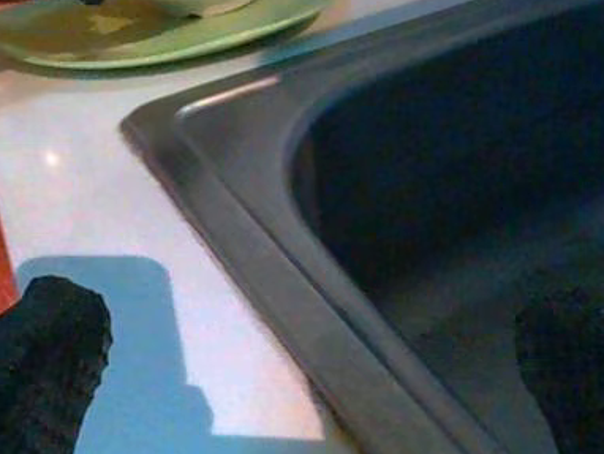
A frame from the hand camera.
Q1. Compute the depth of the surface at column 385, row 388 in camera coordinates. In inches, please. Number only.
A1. 6.5

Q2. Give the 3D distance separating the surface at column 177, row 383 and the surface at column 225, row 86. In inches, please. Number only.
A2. 7.4

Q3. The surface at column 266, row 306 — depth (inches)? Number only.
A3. 7.7

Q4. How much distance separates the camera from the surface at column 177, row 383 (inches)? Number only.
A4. 7.0

